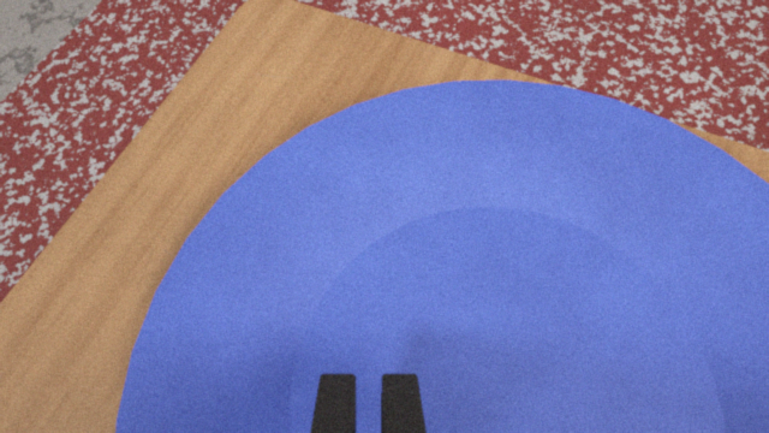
In the wrist camera image, the vertical offset of the plate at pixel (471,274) from the gripper's pointing line is 2.0 cm up.
The spot at pixel (577,296) lies roughly 8.7 cm from the fingertips.
Seen from the gripper's frame, the fingertips reach the spot at pixel (10,432) by moving 12.5 cm left, 2.9 cm down and 3.0 cm forward.
The lateral correction needed for the plate is to the right.
Along the gripper's pointing direction, the plate lies ahead of the fingertips by 5.0 cm.
Taken left-right from the claw, the spot at pixel (300,114) is located 3.0 cm left.
The vertical component of the spot at pixel (300,114)'s offset from the gripper axis, in the wrist image, is 7.4 cm up.
